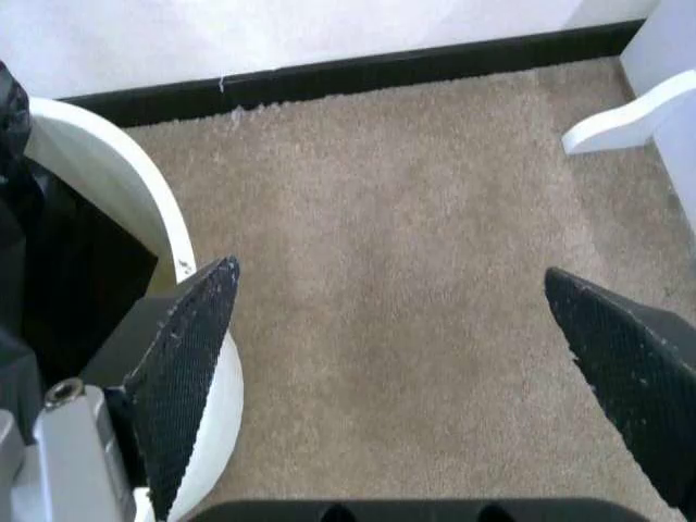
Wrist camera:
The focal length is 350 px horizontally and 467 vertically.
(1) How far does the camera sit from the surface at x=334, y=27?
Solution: 49.9 cm
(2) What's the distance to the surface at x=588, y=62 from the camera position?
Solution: 61.1 cm
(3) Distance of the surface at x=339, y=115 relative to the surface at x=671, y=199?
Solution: 52.5 cm
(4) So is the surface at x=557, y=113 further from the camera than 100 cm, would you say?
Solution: no
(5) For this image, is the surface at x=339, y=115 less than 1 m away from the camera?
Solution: yes
